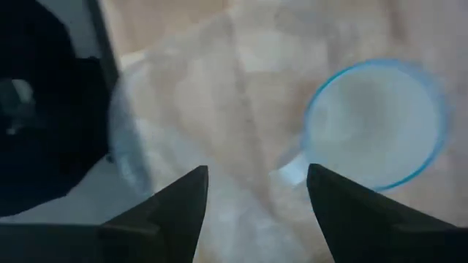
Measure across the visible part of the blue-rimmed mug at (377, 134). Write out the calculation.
True span ~ 13.4 cm
Endpoints: (310, 104), (432, 159)
Apparent span = sqrt((432 - 310)**2 + (159 - 104)**2) = 134 px
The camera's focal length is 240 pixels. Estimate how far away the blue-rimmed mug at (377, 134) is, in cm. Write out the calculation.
Distance from the camera = focal length * true span / apparent span = 240 * 13.4 / 134 = 24.0 cm
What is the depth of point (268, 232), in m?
0.271
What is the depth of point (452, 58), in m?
0.223
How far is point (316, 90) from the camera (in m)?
0.244
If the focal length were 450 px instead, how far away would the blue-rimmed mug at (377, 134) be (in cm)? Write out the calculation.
Distance from the camera = focal length * true span / apparent span = 450 * 13.4 / 134 = 45.0 cm
